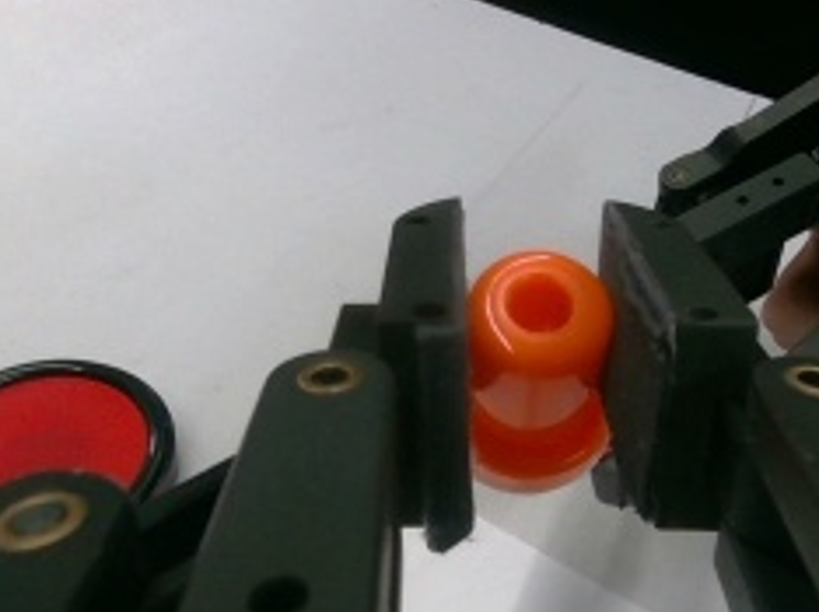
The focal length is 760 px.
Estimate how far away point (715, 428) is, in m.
0.084
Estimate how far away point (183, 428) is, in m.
0.232
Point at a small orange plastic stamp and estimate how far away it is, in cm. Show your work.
Pixel: (537, 295)
Endpoints: (540, 253), (540, 491)
Size in pixels = 491 - 253 = 238 px
Real size ≈ 3.3 cm
Distance from the camera = focal length · real size / size in pixels = 760 · 3.3 / 238 = 10.5 cm
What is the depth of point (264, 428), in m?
0.067
